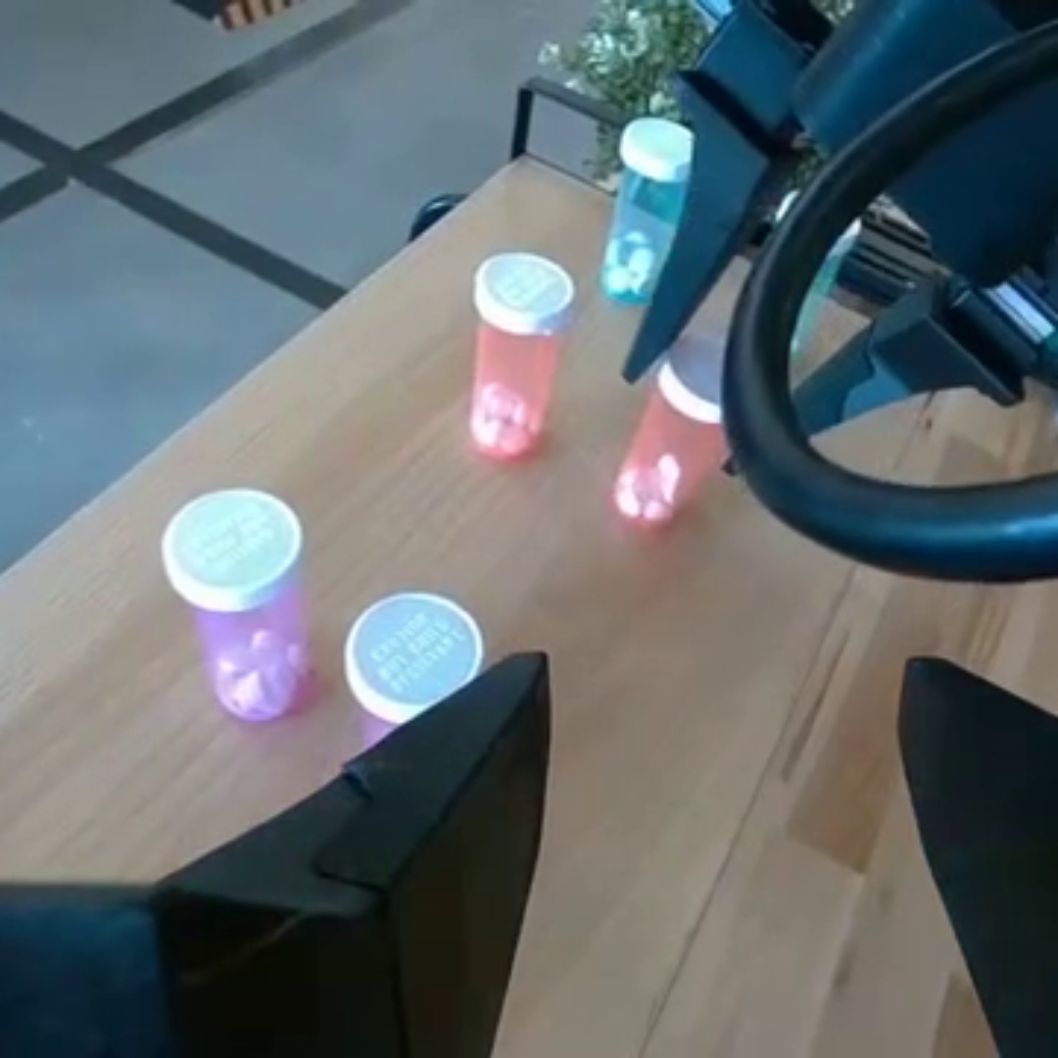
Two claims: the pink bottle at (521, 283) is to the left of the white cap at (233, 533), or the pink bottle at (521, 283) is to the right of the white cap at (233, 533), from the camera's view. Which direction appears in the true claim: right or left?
right
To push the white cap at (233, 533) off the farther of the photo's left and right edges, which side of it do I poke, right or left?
left
